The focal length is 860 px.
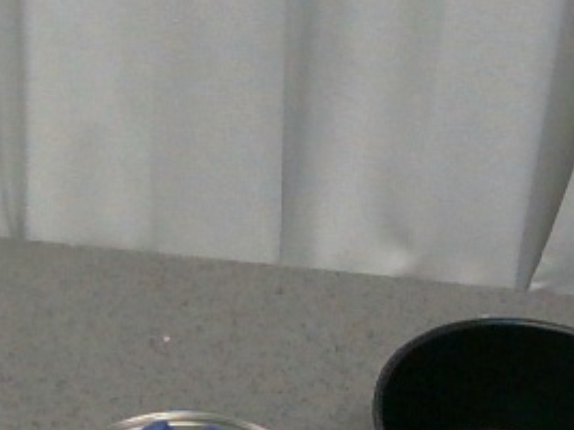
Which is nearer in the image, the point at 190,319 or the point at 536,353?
the point at 536,353

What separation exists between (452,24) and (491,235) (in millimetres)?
167

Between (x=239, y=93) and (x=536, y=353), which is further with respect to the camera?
(x=239, y=93)

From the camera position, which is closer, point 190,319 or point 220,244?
point 190,319

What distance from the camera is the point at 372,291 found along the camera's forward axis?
0.66 m

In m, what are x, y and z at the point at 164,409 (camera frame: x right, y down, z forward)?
(-0.077, 0.122, 0.528)

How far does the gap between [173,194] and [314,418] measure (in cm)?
22.3

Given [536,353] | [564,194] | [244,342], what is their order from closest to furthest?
1. [536,353]
2. [244,342]
3. [564,194]

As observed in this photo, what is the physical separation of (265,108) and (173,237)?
0.14 m

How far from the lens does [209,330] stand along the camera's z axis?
60.4 centimetres

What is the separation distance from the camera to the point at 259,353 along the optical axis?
584 mm

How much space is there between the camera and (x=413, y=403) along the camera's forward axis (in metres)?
0.47

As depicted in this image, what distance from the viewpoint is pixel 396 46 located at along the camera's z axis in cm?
60.2

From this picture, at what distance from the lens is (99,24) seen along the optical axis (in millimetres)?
612

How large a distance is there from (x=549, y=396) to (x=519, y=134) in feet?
0.66

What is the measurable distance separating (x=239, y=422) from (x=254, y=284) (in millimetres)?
167

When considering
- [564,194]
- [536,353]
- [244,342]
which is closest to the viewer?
[536,353]

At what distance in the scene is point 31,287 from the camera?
2.110ft

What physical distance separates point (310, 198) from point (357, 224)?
4.2cm

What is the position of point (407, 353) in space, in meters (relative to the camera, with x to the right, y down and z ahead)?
(0.064, 0.074, 0.450)

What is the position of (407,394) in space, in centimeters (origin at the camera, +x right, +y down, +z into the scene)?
(6.6, 9.9, 46.5)

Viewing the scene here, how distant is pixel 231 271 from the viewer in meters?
0.67

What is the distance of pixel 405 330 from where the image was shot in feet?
2.02
